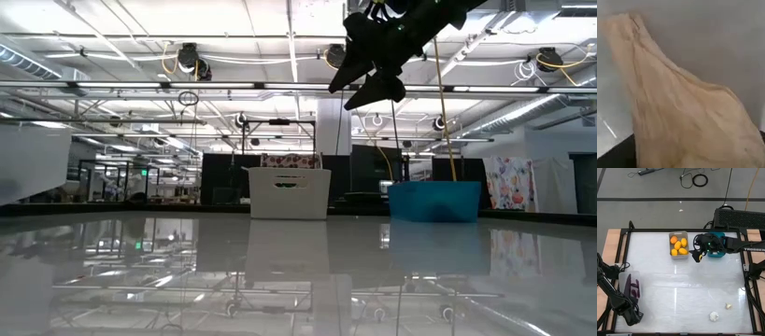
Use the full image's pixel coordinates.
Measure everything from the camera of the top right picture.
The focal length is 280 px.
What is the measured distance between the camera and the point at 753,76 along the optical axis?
0.107 m

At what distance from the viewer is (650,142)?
7.7cm

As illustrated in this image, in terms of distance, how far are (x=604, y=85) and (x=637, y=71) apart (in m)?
0.035

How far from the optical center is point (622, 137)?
0.127 metres

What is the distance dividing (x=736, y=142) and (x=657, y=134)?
0.021 m

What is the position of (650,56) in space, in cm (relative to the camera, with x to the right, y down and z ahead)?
(-0.9, -0.8, 8.1)

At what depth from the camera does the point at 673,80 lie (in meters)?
0.079

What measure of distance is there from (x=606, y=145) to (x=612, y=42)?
0.064 m

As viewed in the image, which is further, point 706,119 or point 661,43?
point 661,43

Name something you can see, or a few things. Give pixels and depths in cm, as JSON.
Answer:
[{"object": "cream garlic bulb", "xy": [693, 157], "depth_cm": 7.2}]

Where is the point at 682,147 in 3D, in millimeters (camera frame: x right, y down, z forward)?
(0, 17, 74)

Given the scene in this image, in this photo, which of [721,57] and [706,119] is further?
[721,57]

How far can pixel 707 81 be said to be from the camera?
10.6 cm

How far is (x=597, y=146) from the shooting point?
0.435ft

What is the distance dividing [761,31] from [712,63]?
20 mm

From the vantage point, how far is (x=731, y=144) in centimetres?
7.3

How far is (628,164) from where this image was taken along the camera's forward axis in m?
0.074
